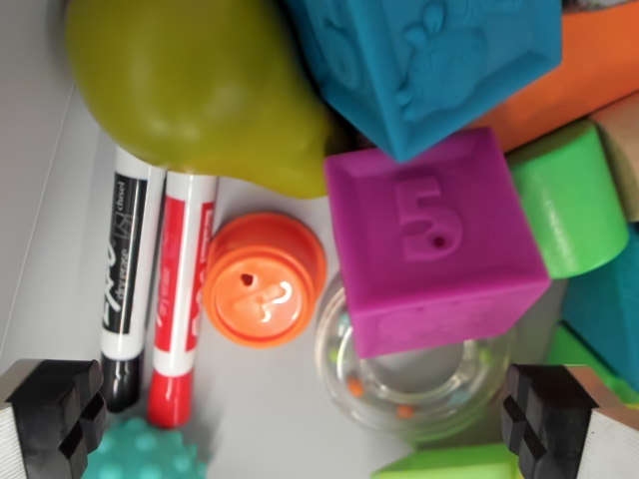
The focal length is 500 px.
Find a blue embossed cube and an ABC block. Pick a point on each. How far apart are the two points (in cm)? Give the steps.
Blue embossed cube: at (411, 69), depth ≈ 11.8 cm
ABC block: at (440, 258), depth ≈ 14.1 cm
Offset in the image plane ≈ 4.6 cm
Depth offset = 14.1 - 11.8 = 2.3 cm
Total distance = √(offset in the image plane² + depth offset²) = √(4.6² + 2.3²) = 5.1 cm
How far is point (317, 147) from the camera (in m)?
0.15
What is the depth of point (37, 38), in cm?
15.1
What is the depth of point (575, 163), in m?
0.16
